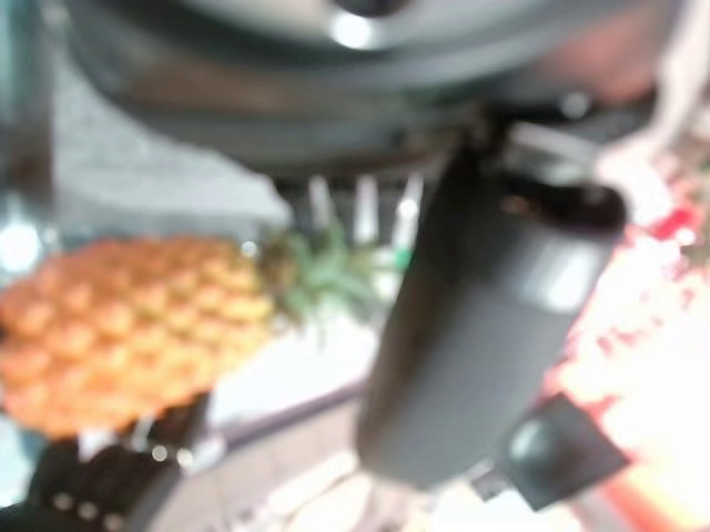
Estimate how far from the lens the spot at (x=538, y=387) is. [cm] 6.5 cm
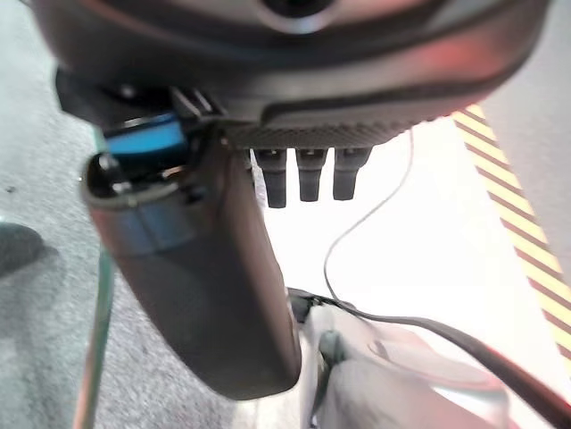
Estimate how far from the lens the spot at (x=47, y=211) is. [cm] 51.1 cm
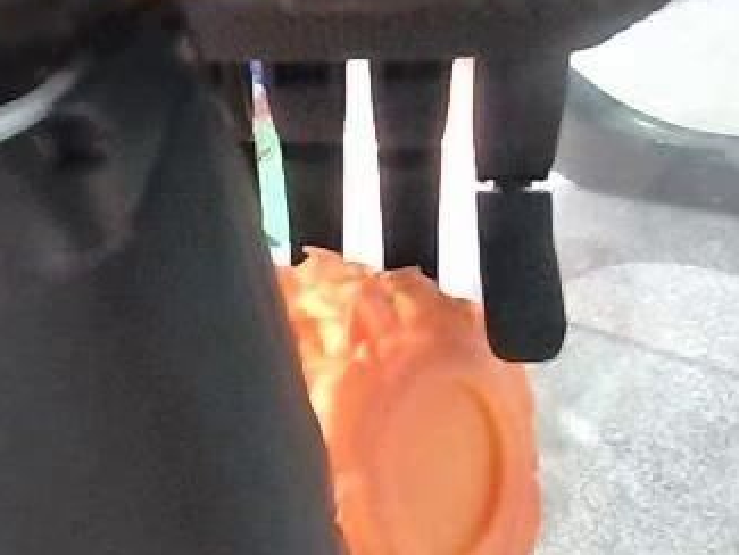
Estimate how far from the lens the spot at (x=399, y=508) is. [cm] 11.9 cm
